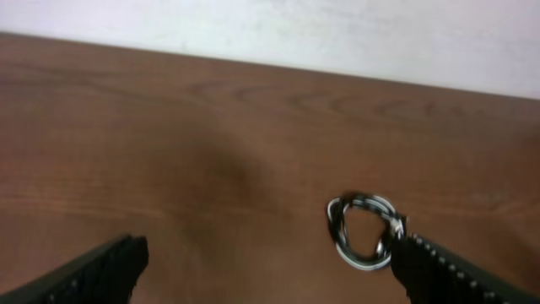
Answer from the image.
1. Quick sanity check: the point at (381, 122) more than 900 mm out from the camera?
Nope
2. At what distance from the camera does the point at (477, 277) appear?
Estimated at 65 mm.
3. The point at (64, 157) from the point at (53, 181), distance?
roughly 38 mm
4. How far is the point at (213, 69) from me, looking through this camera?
Estimated at 559 mm.
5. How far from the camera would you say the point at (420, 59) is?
Roughly 610 mm.
